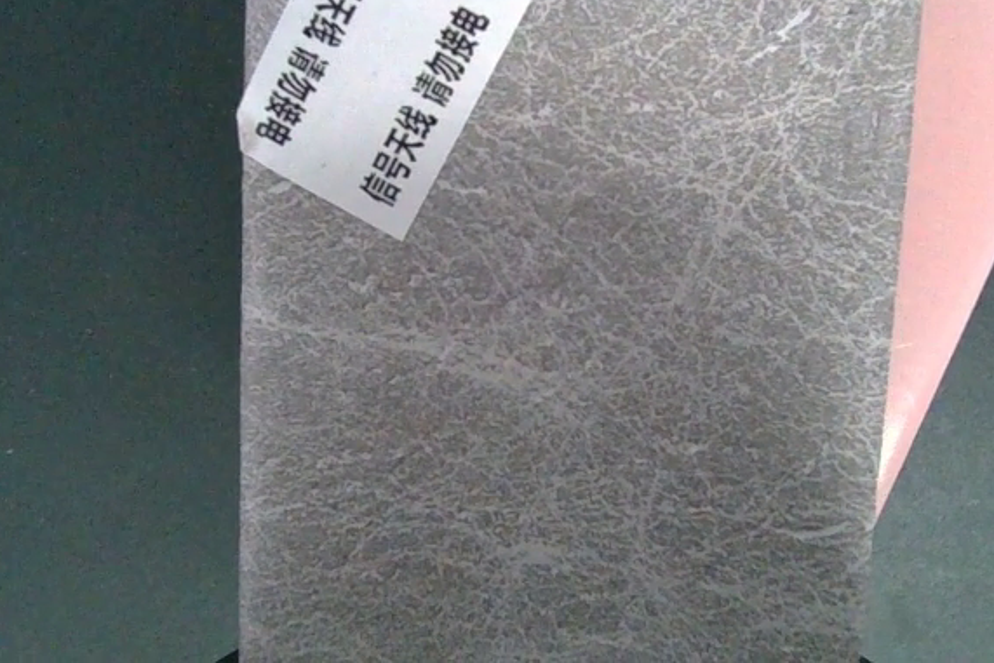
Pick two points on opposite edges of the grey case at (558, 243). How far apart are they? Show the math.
Real size: about 6.3 cm
Endpoints: (245, 242), (896, 246)
Size in pixels = sqrt((896 - 245)^2 + (246 - 242)^2) = 651 px
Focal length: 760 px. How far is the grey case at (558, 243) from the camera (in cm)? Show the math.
Depth = focal length * real size / size in pixels = 760 * 6.3 / 651 = 7.4 cm
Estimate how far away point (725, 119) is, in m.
0.072
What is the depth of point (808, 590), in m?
0.077
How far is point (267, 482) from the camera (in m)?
0.077
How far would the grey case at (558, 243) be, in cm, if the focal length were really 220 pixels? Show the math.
Depth = focal length * real size / size in pixels = 220 * 6.3 / 651 = 2.1 cm
